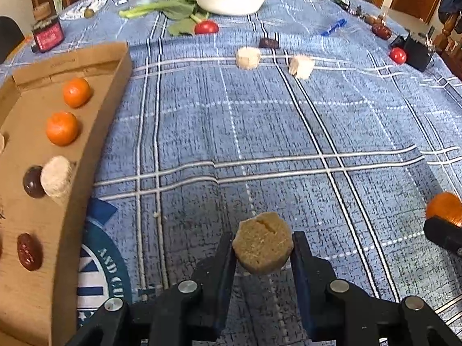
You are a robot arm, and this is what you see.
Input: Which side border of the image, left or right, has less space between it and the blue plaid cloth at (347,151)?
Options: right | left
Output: right
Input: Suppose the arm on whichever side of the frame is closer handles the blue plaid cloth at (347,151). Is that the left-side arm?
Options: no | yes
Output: no
